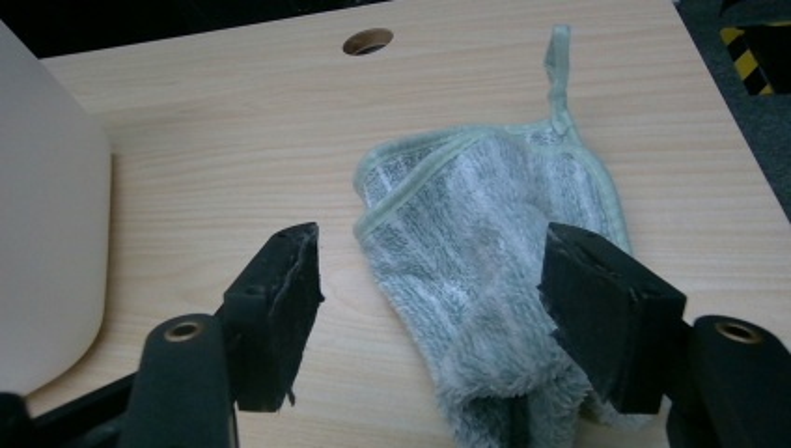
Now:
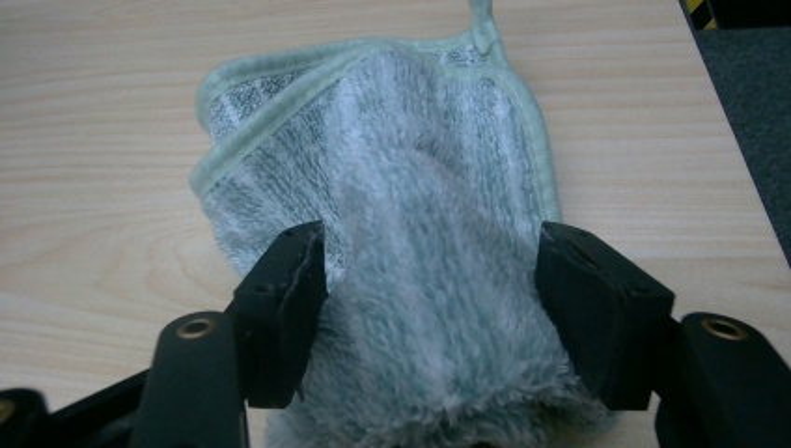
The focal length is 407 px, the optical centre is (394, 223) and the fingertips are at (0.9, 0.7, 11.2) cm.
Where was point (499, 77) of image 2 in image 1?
[575, 152]
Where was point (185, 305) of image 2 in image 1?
[337, 319]
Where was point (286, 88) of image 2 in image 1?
[421, 161]
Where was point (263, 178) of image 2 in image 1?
[409, 224]
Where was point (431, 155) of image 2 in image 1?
[537, 207]
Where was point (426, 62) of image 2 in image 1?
[518, 142]
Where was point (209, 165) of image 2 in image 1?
[373, 214]
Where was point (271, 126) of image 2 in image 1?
[414, 187]
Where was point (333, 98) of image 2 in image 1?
[452, 168]
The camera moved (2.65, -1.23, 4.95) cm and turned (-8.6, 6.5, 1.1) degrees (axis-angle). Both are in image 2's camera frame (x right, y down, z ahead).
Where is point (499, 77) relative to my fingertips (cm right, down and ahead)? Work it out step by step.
Same point in image 1: (575, 152)
Lens distortion: small
With the camera's turn undone = (575, 152) rotated by (8.6, -6.5, -1.1) degrees = (526, 88)
Shift in x = 526 - 499 = 27 px
Pixels from centre = 526 - 394 = 132 px
Depth = (focal length * move right - pixels from centre * move ahead) / shift = (407 * 2.65 - 132 * 4.95) / 27 = (1078.55 - 653.4) / 27 = 425.15 / 27 = 15.7 cm
Right of the camera = (x - centre x) * depth / focal length = (499 - 394) * 15.7 / 407 = 4.1 cm
Down from the camera = (y - centre y) * depth / focal length = (77 - 223) * 15.7 / 407 = -5.6 cm
Offset = (right, down, depth) - fingertips = (4.1, -5.6, 15.7) - (0.9, 0.7, 11.2) = (3.2, -6.3, 4.5) cm
Would the fingertips close on that exact spot? no
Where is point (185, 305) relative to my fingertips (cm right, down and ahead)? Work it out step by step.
Same point in image 1: (337, 319)
Lens distortion: small
With the camera's turn undone = (337, 319) rotated by (8.6, -6.5, -1.1) degrees = (292, 259)
Shift in x = 292 - 185 = 107 px
Pixels from centre = 292 - 394 = -102 px
Depth = (focal length * move right - pixels from centre * move ahead) / shift = (407 * 2.65 - (-102) * 4.95) / 107 = (1078.55 - (-504.9)) / 107 = 1583.45 / 107 = 14.8 cm
Right of the camera = (x - centre x) * depth / focal length = (185 - 394) * 14.8 / 407 = -7.6 cm
Down from the camera = (y - centre y) * depth / focal length = (305 - 223) * 14.8 / 407 = 3.0 cm
Offset = (right, down, depth) - fingertips = (-7.6, 3.0, 14.8) - (0.9, 0.7, 11.2) = (-8.5, 2.3, 3.6) cm
Would the fingertips close on that exact spot? no
